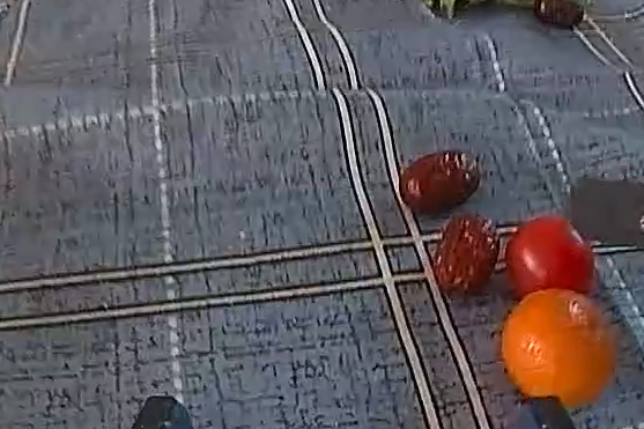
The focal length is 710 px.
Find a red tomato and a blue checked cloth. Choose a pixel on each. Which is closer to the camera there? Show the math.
Red tomato: at (546, 253), depth ≈ 22.3 cm
Blue checked cloth: at (128, 143), depth ≈ 25.9 cm
Compare the depths: 22.3 < 25.9
Answer: red tomato
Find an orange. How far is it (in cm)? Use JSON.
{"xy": [560, 342], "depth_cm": 19.3}
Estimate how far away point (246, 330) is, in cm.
21.9
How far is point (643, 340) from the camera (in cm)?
22.8
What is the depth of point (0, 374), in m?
0.195
